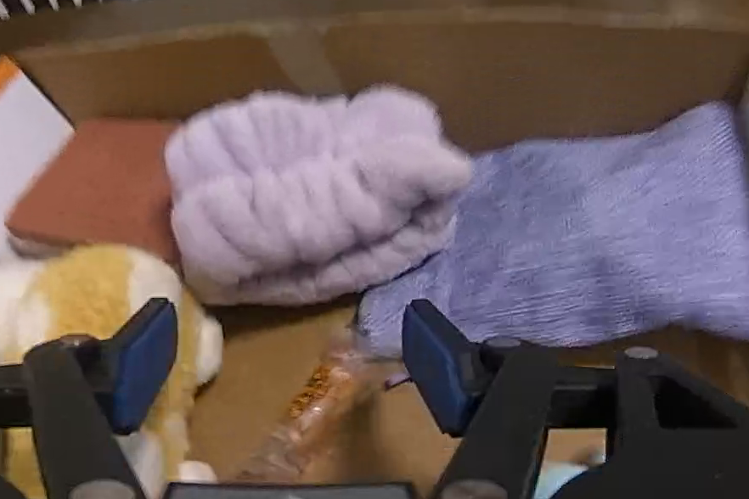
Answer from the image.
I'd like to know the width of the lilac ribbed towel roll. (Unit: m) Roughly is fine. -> 0.10 m
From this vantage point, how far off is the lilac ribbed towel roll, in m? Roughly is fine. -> 0.20 m
